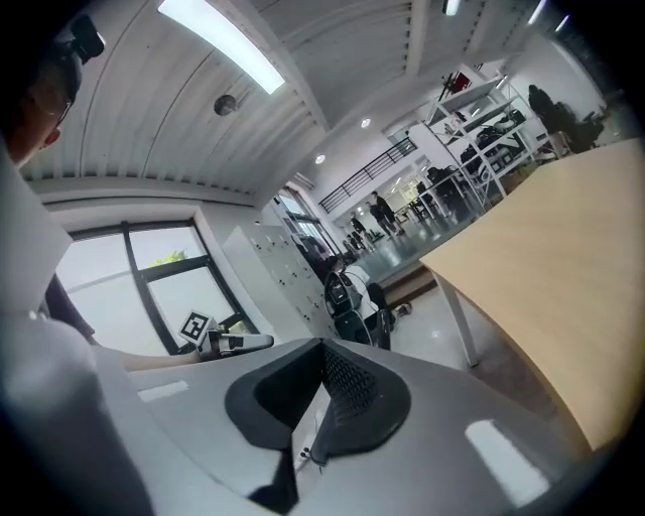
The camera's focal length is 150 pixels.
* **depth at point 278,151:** 207cm
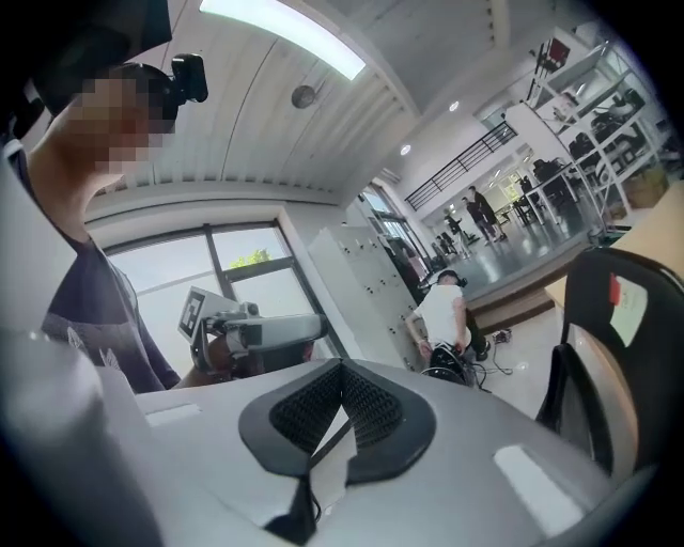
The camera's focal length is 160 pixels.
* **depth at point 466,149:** 454cm
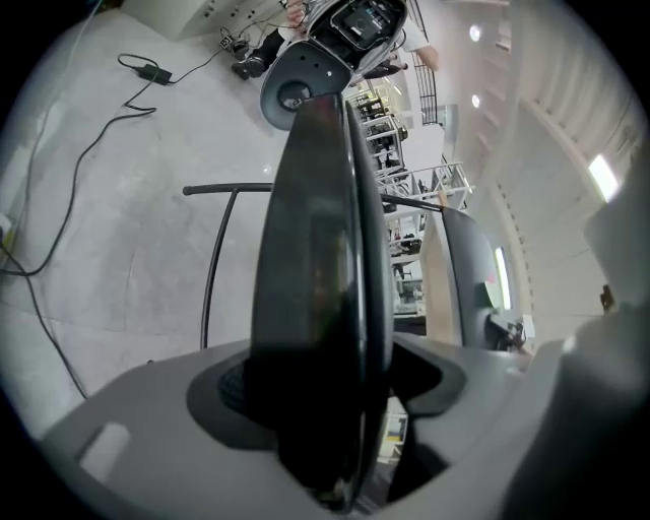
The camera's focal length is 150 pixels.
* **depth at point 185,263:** 51cm
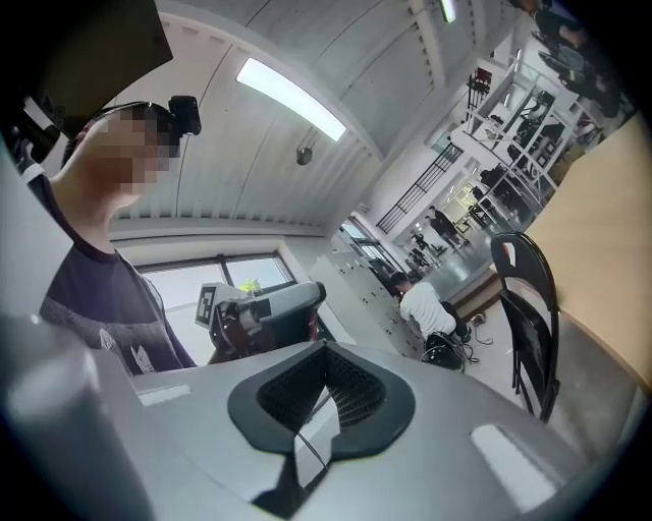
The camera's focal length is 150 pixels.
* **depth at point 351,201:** 279cm
